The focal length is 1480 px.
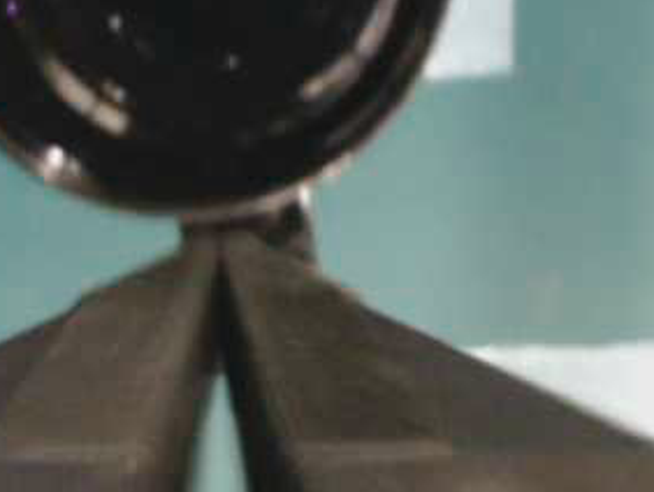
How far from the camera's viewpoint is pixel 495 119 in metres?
0.263

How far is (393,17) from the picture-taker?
0.236 metres

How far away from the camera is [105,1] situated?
0.246 metres

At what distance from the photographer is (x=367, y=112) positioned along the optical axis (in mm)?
213

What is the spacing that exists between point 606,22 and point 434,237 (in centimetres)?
4.9

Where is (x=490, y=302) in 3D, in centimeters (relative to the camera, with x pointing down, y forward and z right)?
(1.0, 27.0, 3.0)

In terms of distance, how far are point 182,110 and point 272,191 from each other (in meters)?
0.053

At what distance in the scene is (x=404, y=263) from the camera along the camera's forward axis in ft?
0.879

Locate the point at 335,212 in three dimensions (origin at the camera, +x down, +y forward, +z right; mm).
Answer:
(-6, 266, 2)

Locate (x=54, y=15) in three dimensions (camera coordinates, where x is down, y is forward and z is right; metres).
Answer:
(-0.038, 0.239, -0.045)

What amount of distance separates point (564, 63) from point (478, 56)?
1.5 centimetres

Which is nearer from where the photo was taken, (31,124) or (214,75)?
(31,124)

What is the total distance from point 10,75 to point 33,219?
52 mm

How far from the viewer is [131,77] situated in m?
0.246

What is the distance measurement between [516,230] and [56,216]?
3.29 inches

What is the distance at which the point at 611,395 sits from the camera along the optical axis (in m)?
0.274

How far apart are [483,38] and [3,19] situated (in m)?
0.085

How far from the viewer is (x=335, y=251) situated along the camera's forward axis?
0.878 feet

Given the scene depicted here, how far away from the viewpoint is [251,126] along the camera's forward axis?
247mm
